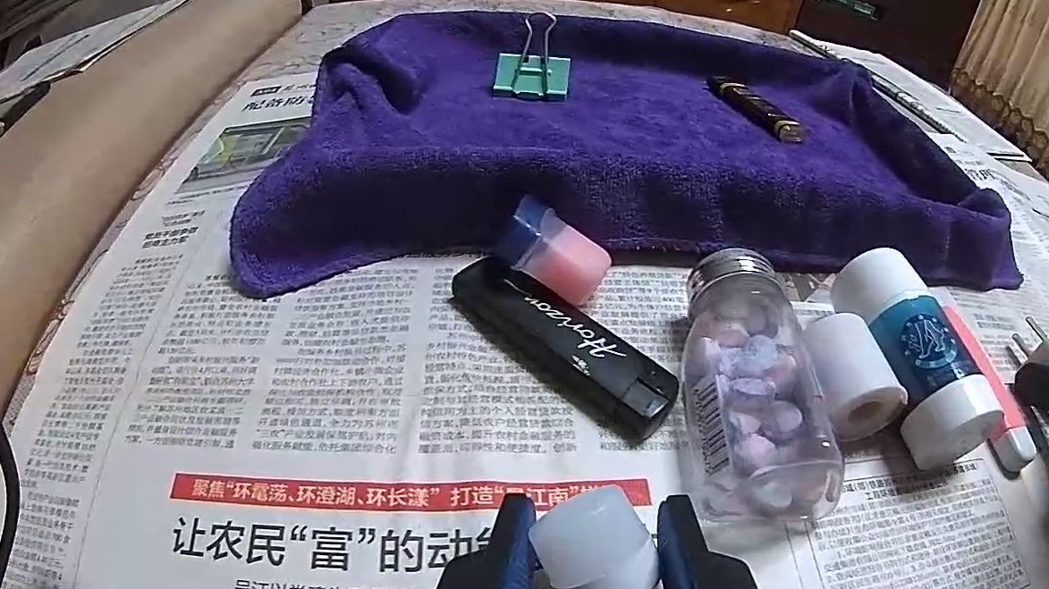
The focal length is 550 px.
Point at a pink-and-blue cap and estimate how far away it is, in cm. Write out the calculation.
Position in the image: (555, 255)
Endpoints: (508, 224), (602, 281)
Span in the image = √((602 − 508)² + (281 − 224)²) = 110 px
Physical span ≈ 3.3 cm
Depth = focal length × physical span / span in the image = 550 × 3.3 / 110 = 16.5 cm
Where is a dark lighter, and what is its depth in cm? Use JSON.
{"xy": [758, 107], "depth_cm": 30.0}
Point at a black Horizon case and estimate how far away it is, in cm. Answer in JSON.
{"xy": [564, 357], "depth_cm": 15.6}
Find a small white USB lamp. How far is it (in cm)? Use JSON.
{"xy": [600, 560], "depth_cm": 9.9}
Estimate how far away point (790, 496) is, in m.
0.132
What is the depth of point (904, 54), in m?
2.054
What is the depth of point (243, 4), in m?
0.312
